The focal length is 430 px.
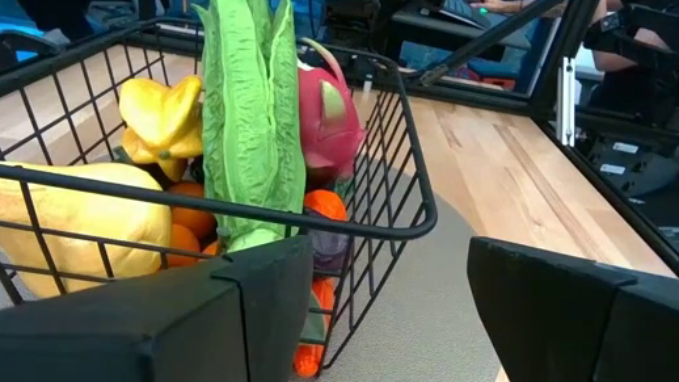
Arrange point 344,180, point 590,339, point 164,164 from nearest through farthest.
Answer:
point 590,339, point 164,164, point 344,180

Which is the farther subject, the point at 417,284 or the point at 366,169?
the point at 366,169

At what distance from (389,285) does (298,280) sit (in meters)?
0.237

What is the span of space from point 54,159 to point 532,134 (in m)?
0.626

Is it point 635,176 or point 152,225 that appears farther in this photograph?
point 635,176

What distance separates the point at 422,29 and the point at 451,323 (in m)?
0.991

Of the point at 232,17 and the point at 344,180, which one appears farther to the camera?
the point at 344,180

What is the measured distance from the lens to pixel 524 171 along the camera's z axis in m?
0.525

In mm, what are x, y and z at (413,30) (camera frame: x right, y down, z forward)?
(202, -435, 1133)

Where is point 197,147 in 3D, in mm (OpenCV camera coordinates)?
(-104, -32, 313)

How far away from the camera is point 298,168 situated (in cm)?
27.1

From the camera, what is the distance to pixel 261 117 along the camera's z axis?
26.0 cm

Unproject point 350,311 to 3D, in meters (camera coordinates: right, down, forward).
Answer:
(0.007, 0.077, 0.275)

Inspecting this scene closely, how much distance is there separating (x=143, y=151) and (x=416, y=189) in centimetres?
25.7

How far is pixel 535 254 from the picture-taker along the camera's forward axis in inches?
3.36

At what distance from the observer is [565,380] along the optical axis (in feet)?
0.243

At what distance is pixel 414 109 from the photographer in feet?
2.171

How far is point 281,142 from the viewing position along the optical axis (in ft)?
0.870

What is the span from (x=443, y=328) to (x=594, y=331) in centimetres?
24.1

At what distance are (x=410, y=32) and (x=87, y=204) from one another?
1059 millimetres

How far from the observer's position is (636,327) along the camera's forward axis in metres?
0.060

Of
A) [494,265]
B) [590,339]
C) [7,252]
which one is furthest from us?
[7,252]

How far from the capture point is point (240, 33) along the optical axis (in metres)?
0.283
